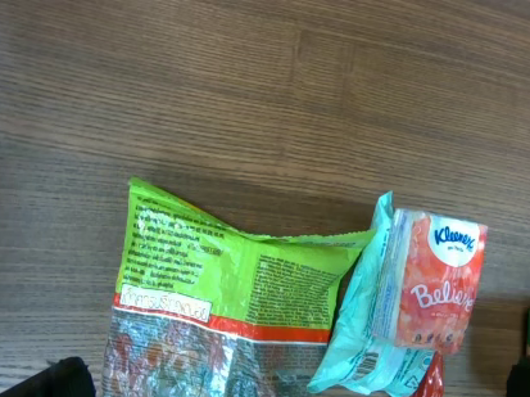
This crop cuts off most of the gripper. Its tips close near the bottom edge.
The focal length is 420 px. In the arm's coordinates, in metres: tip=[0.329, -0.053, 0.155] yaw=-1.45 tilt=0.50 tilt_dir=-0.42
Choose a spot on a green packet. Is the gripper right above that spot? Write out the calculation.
Green packet: at (226, 293)
Where the gripper would land: (233, 284)
Offset right in the image ≈ -0.004 m
Offset up in the image ≈ -0.006 m
Image right, in the arm's axes = (cos(yaw), sin(yaw)) = (cos(-1.45), sin(-1.45)) = (0.121, -0.993)
Image up, in the arm's axes = (-sin(yaw), cos(yaw)) = (0.993, 0.121)
Move = offset right * image right + offset up * image up = -0.004 * (0.121, -0.993) + (-0.006) * (0.993, 0.121) = (-0.006, 0.003) m
Target = tip + move = (0.329, -0.053) + (-0.006, 0.003) = (0.323, -0.050) m
Distance to move = sqrt((-0.006)^2 + 0.003^2) = 0.007 m
Lined up (within 0.02 m)? 0.007 < 0.02, so yes
